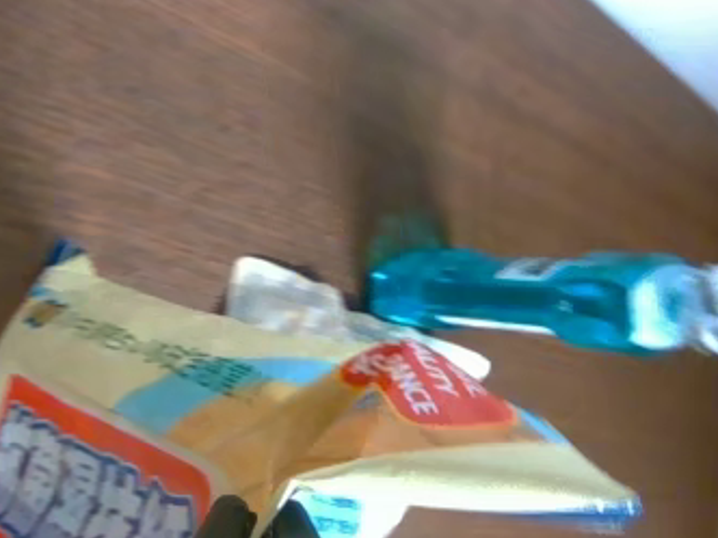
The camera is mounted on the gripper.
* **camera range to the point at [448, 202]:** 40.0 cm
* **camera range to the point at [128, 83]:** 26.2 cm
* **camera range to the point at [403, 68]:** 37.2 cm
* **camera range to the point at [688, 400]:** 62.8 cm
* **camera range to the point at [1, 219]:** 22.9 cm
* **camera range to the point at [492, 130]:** 42.7 cm
